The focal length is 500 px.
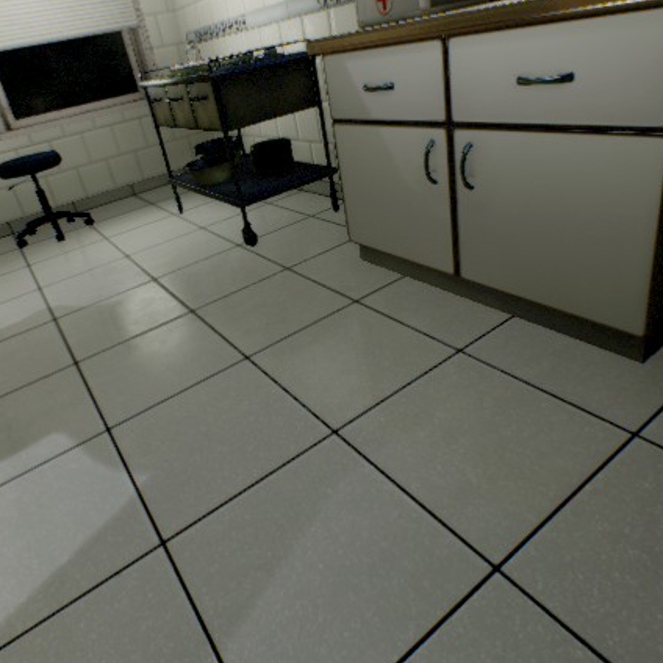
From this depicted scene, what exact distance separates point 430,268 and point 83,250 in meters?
2.28

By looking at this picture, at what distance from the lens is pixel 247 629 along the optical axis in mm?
1007

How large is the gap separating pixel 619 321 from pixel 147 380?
1.45m

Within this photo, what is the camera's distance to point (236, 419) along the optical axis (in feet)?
4.92

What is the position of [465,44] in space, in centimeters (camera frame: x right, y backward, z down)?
(37, -136, -81)

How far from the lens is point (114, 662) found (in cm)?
98

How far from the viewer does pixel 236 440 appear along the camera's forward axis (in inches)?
56.2

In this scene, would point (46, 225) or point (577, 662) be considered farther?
point (46, 225)

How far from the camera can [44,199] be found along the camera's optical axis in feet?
10.9

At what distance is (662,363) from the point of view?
58.0 inches

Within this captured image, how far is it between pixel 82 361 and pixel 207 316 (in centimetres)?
51

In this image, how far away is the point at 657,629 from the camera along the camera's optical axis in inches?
37.2

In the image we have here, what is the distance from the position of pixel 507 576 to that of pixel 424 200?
3.84ft

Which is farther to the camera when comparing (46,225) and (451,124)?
(46,225)

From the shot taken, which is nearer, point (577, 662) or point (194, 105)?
point (577, 662)

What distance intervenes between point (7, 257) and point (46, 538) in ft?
8.75

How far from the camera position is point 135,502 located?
50.7 inches

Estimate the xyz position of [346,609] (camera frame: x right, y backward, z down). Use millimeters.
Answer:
(20, -1020, 510)

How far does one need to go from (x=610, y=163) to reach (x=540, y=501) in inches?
31.4

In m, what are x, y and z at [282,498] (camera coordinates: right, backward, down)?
(-0.13, -1.25, 0.39)

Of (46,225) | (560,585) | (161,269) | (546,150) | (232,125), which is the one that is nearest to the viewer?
(560,585)

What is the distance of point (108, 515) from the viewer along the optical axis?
1264mm

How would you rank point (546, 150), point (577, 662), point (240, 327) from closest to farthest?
point (577, 662)
point (546, 150)
point (240, 327)
